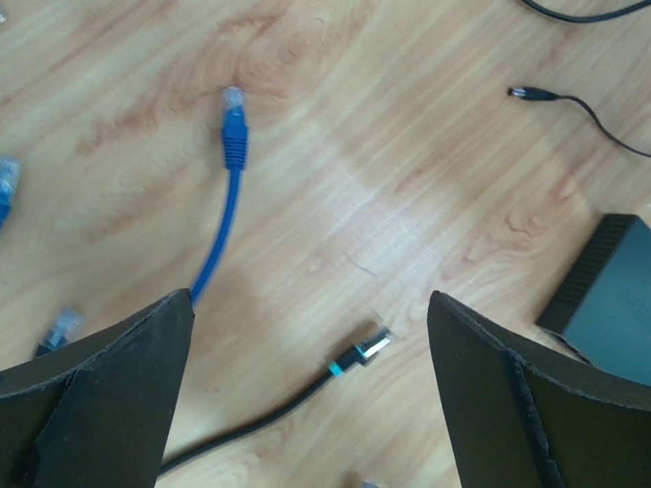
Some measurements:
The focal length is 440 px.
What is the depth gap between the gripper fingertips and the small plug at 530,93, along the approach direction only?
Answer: 7.2 inches
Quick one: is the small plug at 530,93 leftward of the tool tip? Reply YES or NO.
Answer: NO
